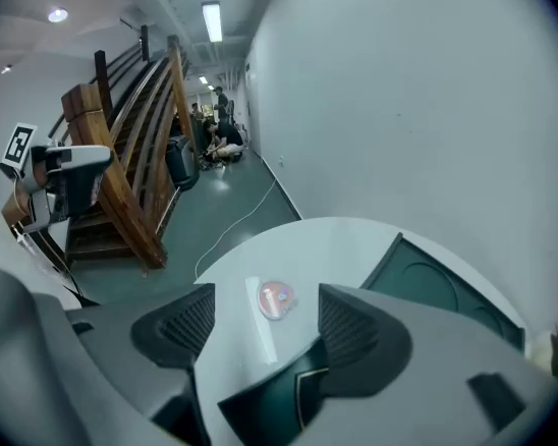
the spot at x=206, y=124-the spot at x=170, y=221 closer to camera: the spot at x=170, y=221
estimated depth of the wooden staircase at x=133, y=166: 1.15 m
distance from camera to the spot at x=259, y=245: 0.27 m
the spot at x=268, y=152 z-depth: 2.00 m
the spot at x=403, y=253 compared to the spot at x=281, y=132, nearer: the spot at x=403, y=253
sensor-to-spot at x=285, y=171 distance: 1.49 m
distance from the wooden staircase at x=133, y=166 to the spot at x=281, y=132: 1.61 m
